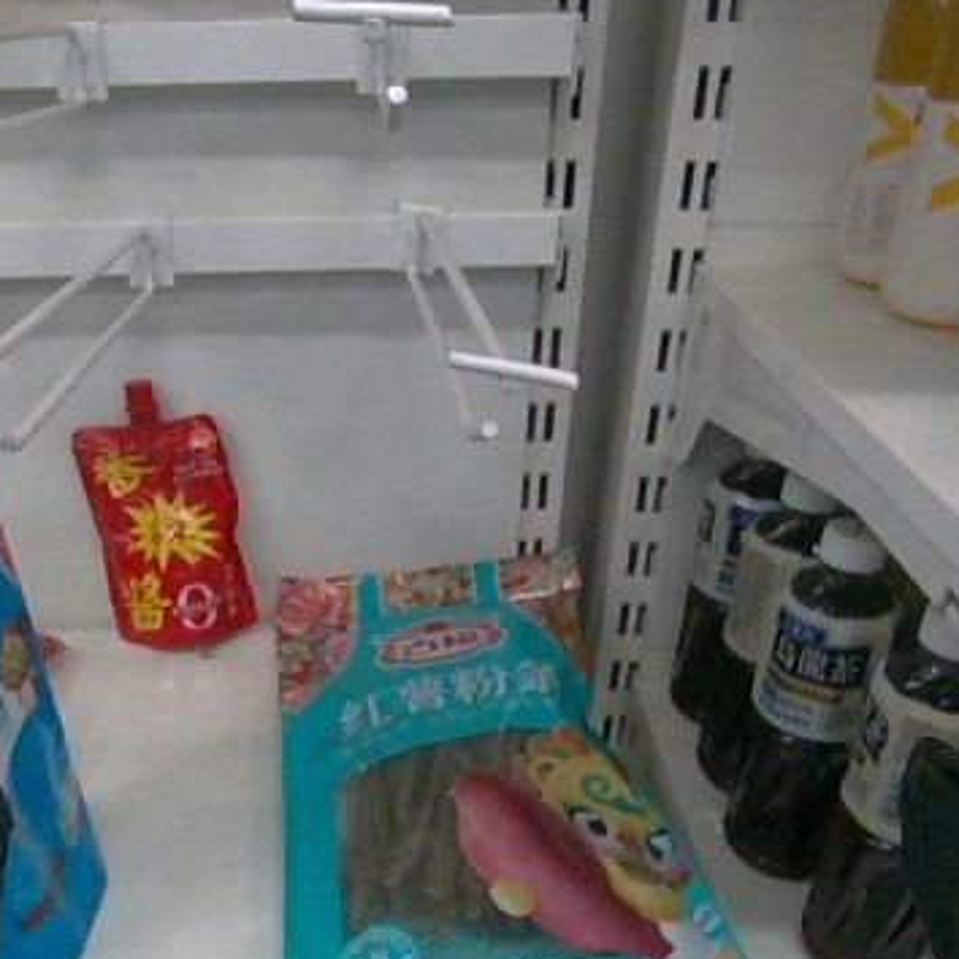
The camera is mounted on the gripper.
Forward gap along the gripper's pointing direction between gripper tips and the teal snack packet located at (x=502, y=927)?

~242 mm

How far above or below the gripper's pointing line does the teal snack packet located at (x=502, y=927) sit in the in-hand camera?

down 293 mm

Lateral shift needed to align the end effector with the teal snack packet located at (x=502, y=927)?

right 58 mm

